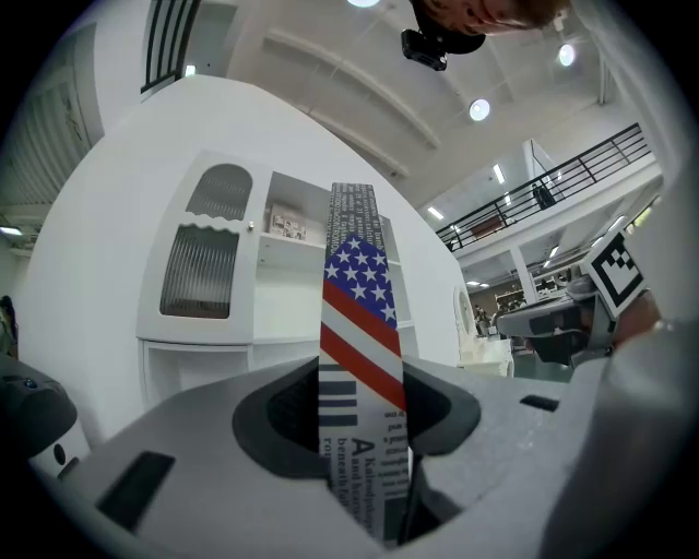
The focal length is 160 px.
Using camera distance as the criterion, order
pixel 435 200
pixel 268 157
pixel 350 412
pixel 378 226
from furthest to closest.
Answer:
pixel 435 200
pixel 268 157
pixel 378 226
pixel 350 412

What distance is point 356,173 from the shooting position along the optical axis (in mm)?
1364

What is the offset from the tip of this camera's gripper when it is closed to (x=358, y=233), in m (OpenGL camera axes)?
(-0.003, 0.086, -0.011)

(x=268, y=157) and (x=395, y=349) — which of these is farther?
(x=268, y=157)

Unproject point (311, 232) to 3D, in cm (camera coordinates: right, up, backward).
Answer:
(-21.4, 24.4, -85.8)

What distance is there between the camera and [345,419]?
65 millimetres

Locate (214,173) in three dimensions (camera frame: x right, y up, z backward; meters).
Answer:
(-0.459, 0.349, -0.401)

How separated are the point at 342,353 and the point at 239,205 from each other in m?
0.553

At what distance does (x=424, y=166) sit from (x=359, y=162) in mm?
4441

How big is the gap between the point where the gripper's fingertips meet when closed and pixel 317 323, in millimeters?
656

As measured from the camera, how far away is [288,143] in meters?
0.965

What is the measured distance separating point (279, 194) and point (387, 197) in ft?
3.898

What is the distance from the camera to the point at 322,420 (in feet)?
0.209

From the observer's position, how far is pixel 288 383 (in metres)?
0.066

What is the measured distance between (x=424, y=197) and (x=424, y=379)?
5957 mm

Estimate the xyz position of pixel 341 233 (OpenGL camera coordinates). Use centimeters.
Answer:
(-0.8, 3.3, -12.2)

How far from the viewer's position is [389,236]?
0.915 m

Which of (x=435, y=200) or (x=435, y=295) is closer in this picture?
(x=435, y=295)

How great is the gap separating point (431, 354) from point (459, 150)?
576.9cm

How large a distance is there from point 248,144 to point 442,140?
555.4cm

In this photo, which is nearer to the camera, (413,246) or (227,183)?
(227,183)

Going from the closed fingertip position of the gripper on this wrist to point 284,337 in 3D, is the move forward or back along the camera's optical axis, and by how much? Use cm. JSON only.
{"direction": "forward", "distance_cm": 31.9}

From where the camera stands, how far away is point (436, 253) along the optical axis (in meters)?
1.815

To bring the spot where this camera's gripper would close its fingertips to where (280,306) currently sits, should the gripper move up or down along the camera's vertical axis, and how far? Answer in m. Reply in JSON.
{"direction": "down", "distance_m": 0.069}

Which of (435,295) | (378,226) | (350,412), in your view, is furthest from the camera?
(435,295)

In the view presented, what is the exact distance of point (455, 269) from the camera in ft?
7.081

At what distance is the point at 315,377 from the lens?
82mm
